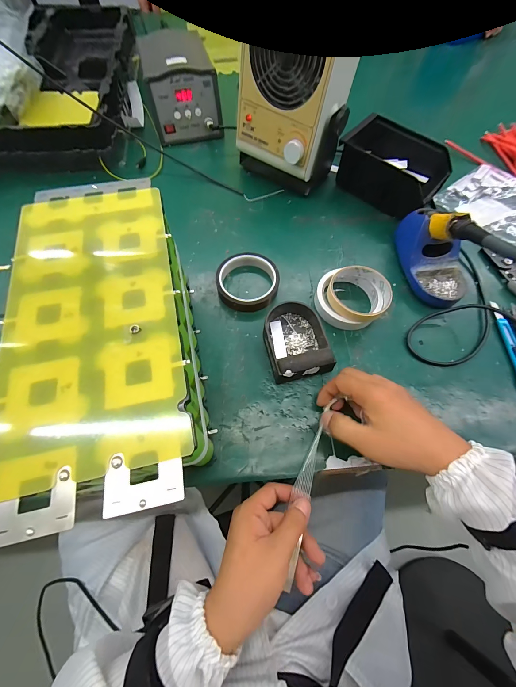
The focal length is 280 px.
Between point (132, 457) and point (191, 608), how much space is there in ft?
0.539

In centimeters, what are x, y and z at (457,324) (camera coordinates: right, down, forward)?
(28.8, -2.7, 40.6)

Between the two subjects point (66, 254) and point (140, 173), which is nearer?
point (66, 254)

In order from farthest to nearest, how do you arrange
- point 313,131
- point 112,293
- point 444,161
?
point 444,161 > point 313,131 > point 112,293

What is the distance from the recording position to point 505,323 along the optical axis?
0.398 meters

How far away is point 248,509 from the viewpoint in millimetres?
286

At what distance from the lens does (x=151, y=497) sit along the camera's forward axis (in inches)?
7.16

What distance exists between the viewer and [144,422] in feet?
0.674

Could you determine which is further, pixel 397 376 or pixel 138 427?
pixel 397 376

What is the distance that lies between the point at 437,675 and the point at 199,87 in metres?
1.514

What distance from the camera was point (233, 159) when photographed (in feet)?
1.866

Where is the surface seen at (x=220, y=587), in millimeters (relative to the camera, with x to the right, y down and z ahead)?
(-33, 216, 249)

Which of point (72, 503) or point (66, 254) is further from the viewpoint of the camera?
point (66, 254)

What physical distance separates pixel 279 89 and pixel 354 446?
48.7cm

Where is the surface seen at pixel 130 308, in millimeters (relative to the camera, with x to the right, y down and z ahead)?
(-111, -30, 244)

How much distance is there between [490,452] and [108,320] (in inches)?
14.22

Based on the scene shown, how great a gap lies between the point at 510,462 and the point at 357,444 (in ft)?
0.412

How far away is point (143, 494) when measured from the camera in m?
0.183

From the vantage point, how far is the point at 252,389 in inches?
14.16

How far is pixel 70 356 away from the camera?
0.224m

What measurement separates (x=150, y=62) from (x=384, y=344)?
63.1 cm

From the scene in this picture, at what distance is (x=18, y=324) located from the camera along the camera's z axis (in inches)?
9.22

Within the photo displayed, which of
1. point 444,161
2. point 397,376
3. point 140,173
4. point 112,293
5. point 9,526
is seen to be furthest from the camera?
point 140,173
